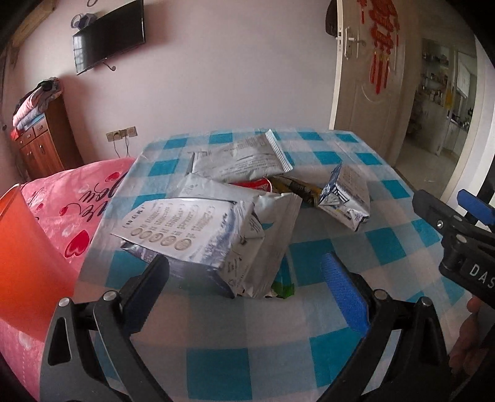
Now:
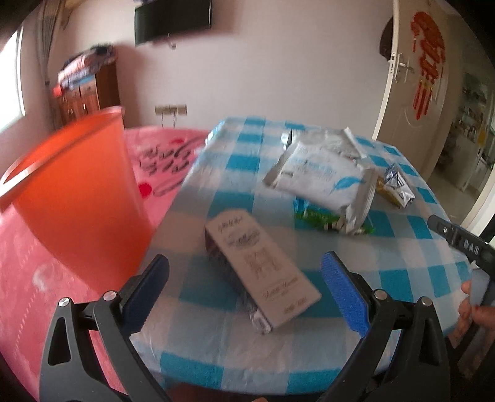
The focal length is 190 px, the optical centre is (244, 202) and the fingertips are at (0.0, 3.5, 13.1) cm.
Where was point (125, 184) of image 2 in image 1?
[39, 254]
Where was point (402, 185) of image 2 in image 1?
[346, 201]
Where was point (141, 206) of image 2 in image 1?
[64, 269]
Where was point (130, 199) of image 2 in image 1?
[48, 266]
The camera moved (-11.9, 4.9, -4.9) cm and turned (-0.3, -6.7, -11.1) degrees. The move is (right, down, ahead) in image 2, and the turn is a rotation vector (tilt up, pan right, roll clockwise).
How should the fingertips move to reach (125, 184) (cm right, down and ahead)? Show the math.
Same point in image 1: (39, 254)
Lens distortion: too large to triangulate
Depth ≈ 21.0 cm
Right of the camera ≈ -15.3 cm
Down from the camera ≈ -2.2 cm
Offset = (right, down, depth) − fingertips = (-15.3, -2.2, 21.0) − (0.0, 3.5, 13.1) = (-15.3, -5.7, 7.9) cm
Between the fingers? no
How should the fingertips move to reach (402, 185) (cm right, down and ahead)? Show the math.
Same point in image 1: (346, 201)
Lens distortion: too large to triangulate
Depth ≈ 22.1 cm
Right of the camera ≈ 24.6 cm
Down from the camera ≈ -2.6 cm
Offset = (right, down, depth) − fingertips = (24.6, -2.6, 22.1) − (0.0, 3.5, 13.1) = (24.6, -6.1, 9.0) cm
Between the fingers? no
